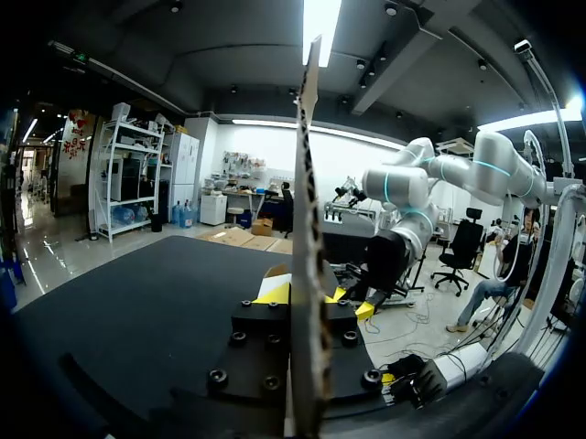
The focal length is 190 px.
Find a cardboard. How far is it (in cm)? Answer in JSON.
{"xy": [259, 242], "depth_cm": 154.8}
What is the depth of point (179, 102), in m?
3.517
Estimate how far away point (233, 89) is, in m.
4.032
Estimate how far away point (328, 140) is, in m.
4.752
